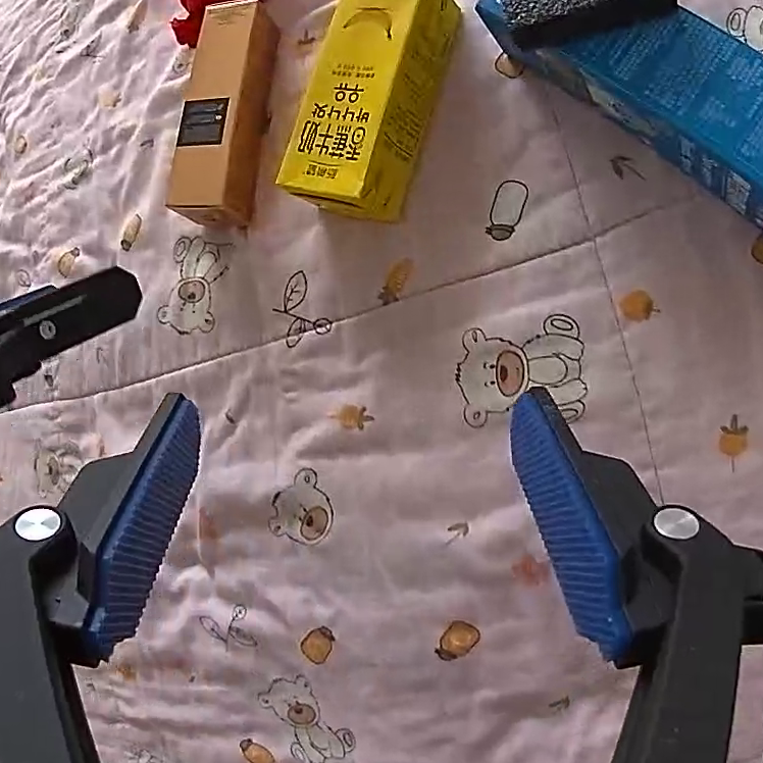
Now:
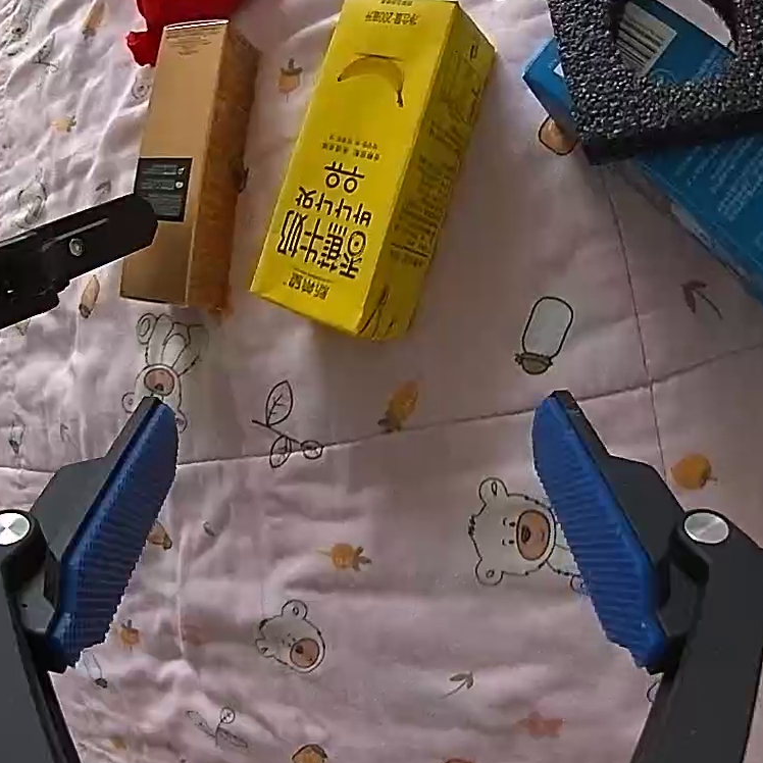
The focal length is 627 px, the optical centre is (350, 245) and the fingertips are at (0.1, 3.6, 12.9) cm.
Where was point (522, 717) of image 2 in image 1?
[516, 561]
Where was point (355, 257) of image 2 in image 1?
[357, 145]
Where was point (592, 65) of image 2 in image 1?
out of view
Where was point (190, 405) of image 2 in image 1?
[218, 306]
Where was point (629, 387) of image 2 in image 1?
[577, 242]
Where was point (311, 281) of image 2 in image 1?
[324, 167]
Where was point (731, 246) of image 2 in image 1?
[630, 99]
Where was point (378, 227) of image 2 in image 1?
[374, 122]
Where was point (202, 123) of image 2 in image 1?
[237, 72]
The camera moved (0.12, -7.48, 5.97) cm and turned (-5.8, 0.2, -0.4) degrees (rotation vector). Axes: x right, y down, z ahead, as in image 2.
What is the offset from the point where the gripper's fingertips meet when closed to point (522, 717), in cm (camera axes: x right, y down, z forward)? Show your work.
Same point in image 1: (516, 561)
Lens distortion: too large to triangulate
Estimated depth ≈ 18.8 cm
Right of the camera ≈ 6.8 cm
Down from the camera ≈ 18.6 cm
From the fingertips = (right, down, depth) - fingertips = (6.8, 18.6, 18.8) - (0.1, 3.6, 12.9) = (6.7, 15.0, 5.9) cm
Between the fingers? no
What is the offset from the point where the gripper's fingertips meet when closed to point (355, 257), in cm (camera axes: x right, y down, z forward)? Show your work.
Same point in image 1: (357, 145)
Lens distortion: small
Without the rotation = (357, 145) rotated by (5.8, -0.2, 0.4) degrees = (356, 79)
Shift in y = 79 - 257 = -178 px
Pixels from centre = 79 - 245 = -166 px
Depth = (focal length × move down - pixels from centre × move ahead) / shift = (627 × (-7.48) - (-166) × 5.97) / (-178) = (-4689.96 - (-991.02)) / (-178) = -3698.94 / (-178) = 20.8 cm
Right of the camera = (x - centre x) × depth / focal length = (355 - 350) × 20.8 / 627 = 0.2 cm
Down from the camera = (y - centre y) × depth / focal length = (257 - 245) × 20.8 / 627 = 0.4 cm
From the fingertips = (right, down, depth) - fingertips = (0.2, 0.4, 20.8) - (0.1, 3.6, 12.9) = (0.1, -3.2, 7.9) cm
Between the fingers? no
